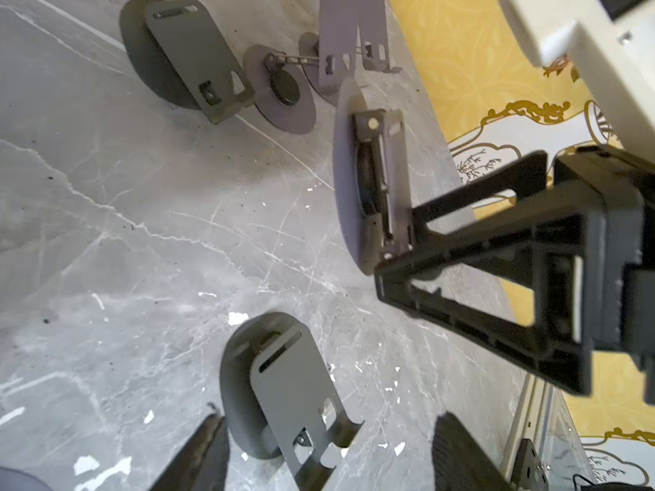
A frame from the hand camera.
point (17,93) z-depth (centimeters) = 18.5
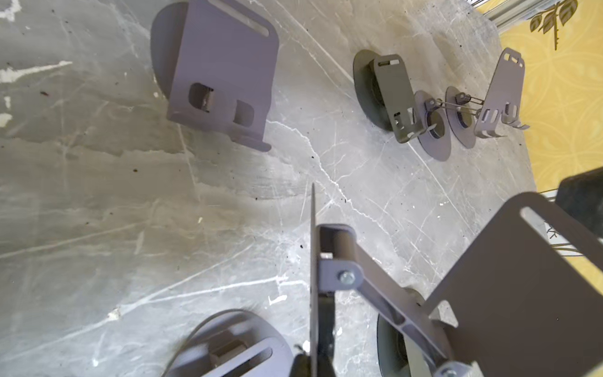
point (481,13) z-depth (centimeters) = 59.9
